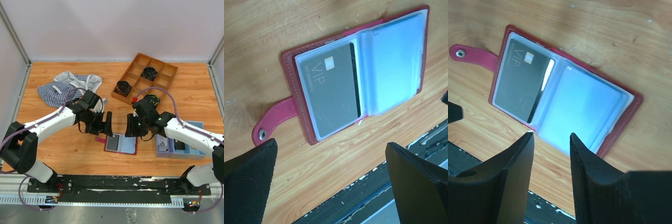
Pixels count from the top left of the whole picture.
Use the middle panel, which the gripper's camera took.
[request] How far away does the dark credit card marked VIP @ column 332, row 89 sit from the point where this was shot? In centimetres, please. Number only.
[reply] 20.3
